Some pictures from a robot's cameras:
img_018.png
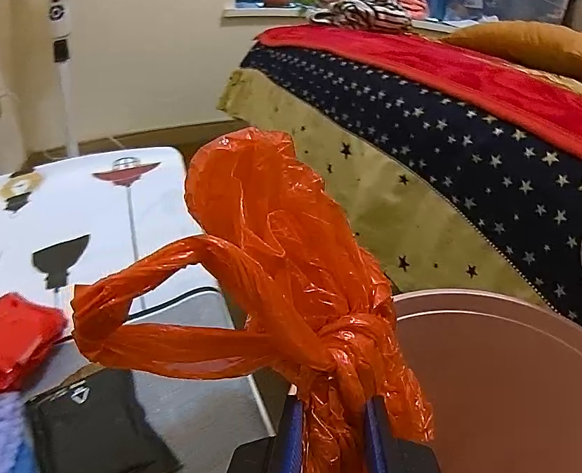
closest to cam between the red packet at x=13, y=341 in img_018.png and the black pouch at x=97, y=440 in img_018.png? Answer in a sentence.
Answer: It looks like the black pouch is nearer.
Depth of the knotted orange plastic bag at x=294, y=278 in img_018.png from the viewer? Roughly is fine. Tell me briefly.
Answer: Looks like 5 in.
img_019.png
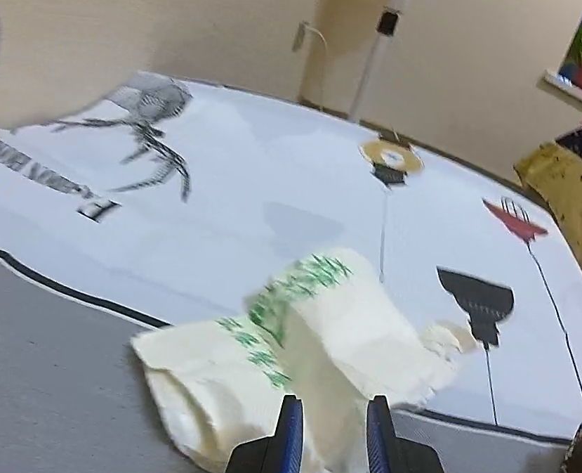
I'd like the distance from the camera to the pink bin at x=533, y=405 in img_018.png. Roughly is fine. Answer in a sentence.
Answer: The pink bin at x=533, y=405 in img_018.png sits about 11 in away.
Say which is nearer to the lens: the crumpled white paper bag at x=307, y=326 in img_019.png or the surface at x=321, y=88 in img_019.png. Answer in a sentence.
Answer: The crumpled white paper bag at x=307, y=326 in img_019.png is nearer.
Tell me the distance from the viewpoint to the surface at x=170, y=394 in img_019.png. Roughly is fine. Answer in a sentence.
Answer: The surface at x=170, y=394 in img_019.png sits about 6 in away.
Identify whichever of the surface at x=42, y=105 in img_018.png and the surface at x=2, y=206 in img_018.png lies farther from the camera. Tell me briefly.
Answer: the surface at x=42, y=105 in img_018.png
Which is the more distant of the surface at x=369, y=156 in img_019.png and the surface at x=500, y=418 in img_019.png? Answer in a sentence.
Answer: The more distant is the surface at x=369, y=156 in img_019.png.
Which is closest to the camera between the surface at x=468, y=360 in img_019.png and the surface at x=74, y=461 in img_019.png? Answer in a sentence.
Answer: The surface at x=74, y=461 in img_019.png is closest.
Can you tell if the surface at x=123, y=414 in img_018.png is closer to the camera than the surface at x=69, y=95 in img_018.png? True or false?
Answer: true
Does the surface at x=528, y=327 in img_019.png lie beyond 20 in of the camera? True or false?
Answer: false
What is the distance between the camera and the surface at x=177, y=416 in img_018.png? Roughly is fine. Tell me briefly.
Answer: Maybe 8 in.
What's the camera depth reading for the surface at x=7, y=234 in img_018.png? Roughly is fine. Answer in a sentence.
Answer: Its depth is about 14 in.
